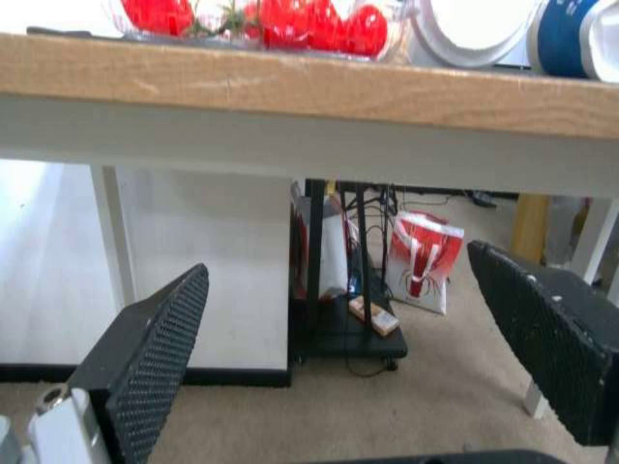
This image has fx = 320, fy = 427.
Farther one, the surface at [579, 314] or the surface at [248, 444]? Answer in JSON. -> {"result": "surface at [248, 444]"}
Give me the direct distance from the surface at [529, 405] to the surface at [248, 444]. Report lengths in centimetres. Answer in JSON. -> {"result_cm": 87.9}
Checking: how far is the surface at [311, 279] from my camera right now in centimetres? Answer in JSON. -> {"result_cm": 103.8}
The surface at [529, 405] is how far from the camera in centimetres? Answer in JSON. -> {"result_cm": 100.1}
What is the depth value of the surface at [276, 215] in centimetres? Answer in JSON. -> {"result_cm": 84.6}
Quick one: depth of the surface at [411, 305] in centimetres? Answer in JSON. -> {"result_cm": 143.4}
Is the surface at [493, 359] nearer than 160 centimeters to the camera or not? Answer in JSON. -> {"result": true}
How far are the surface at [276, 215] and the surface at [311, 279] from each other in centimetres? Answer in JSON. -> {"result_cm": 25.9}
